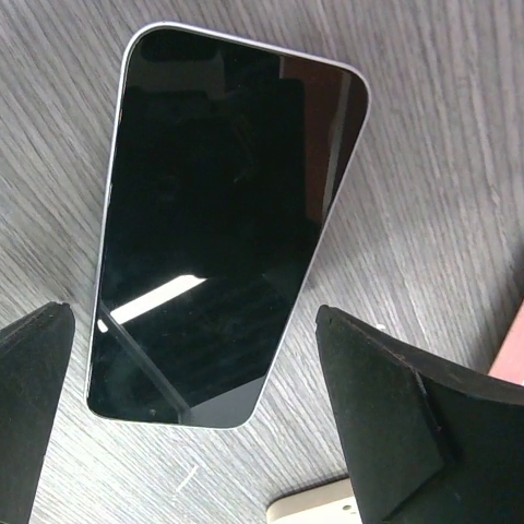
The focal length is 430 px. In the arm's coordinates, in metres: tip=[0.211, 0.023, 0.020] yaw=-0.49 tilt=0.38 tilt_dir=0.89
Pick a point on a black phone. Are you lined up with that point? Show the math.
Black phone: at (237, 131)
Where the gripper would land: (192, 307)
Offset right in the image ≈ 0.012 m
Offset up in the image ≈ 0.062 m
Image right, in the arm's axes = (cos(yaw), sin(yaw)) = (cos(-0.49), sin(-0.49)) = (0.882, -0.471)
Image up, in the arm's axes = (-sin(yaw), cos(yaw)) = (0.471, 0.882)
Move = offset right · image right + offset up · image up = 0.012 · (0.882, -0.471) + 0.062 · (0.471, 0.882) = (0.040, 0.049) m
New position = tip + move = (0.211, 0.023) + (0.040, 0.049) = (0.251, 0.072) m
Distance to move = √(0.040² + 0.049²) = 0.063 m
Lined up (within 0.02 m)? 0.063 ≥ 0.02, so no
